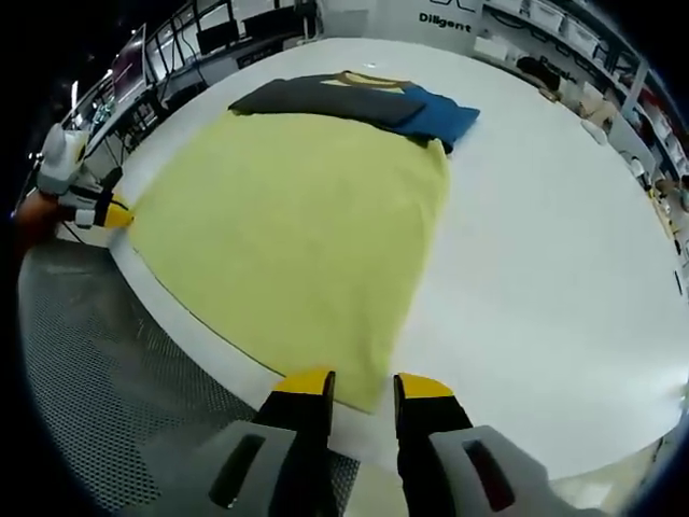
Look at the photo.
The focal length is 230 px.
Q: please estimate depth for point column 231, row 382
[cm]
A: It's about 11.8 cm away.
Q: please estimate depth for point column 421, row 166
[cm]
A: It's about 18.7 cm away.
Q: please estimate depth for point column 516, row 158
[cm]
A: It's about 20.9 cm away.
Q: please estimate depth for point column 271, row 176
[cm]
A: It's about 18.9 cm away.
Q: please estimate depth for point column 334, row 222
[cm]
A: It's about 16.5 cm away.
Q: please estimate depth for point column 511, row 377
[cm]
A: It's about 11.6 cm away.
